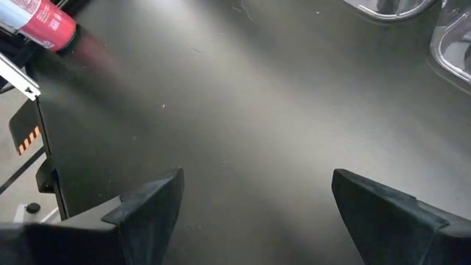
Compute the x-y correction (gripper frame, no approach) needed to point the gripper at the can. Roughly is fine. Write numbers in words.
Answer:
Left thirty centimetres, then up nine centimetres
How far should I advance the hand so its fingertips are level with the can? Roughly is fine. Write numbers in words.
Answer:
Twenty-eight centimetres
